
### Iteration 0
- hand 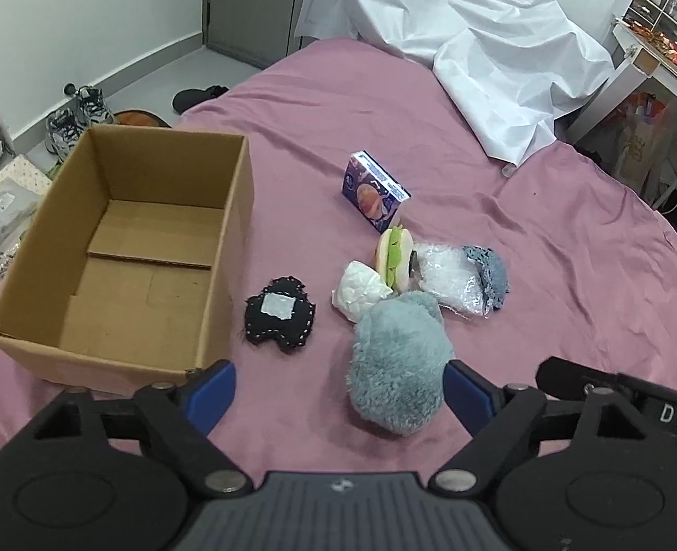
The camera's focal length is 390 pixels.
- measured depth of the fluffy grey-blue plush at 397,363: 9.2 inches
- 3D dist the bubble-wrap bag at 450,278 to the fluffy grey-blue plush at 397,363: 4.7 inches
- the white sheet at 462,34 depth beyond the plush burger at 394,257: 10.8 inches

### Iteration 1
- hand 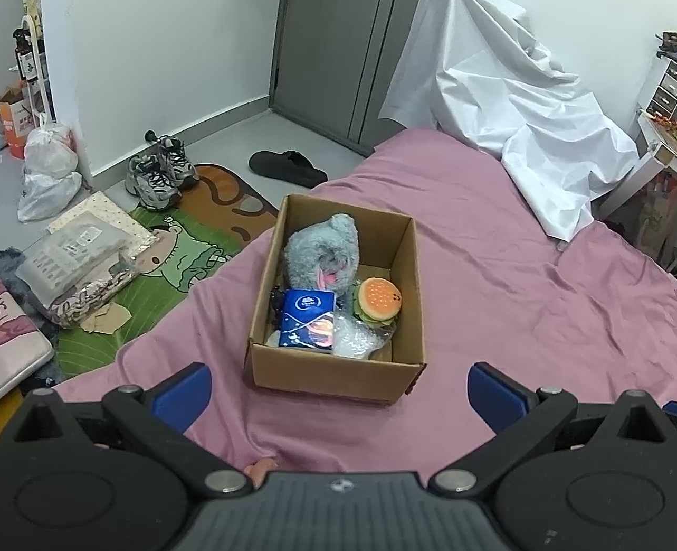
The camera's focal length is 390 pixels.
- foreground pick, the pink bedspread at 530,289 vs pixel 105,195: the pink bedspread at 530,289
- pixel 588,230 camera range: 25.4 inches
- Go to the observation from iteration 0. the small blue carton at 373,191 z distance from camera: 14.2 inches
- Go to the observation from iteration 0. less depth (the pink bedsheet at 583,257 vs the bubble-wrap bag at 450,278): the bubble-wrap bag
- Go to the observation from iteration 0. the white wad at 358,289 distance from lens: 12.0 inches
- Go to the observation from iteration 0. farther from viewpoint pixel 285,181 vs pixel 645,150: pixel 645,150
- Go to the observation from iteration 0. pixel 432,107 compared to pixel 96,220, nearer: pixel 96,220
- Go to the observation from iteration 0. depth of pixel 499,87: 24.0 inches
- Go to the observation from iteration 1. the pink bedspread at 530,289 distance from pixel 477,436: 10.0 inches
